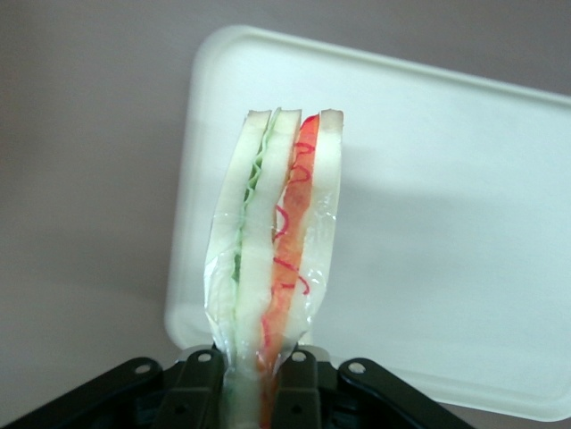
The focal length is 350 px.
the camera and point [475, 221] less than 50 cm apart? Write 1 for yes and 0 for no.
1
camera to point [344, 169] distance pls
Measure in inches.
10.4 in
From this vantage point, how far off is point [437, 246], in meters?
0.279 m
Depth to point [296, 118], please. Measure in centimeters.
15.1 cm
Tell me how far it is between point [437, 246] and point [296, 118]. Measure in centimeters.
18.5 cm
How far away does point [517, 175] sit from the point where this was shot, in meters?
0.261 m
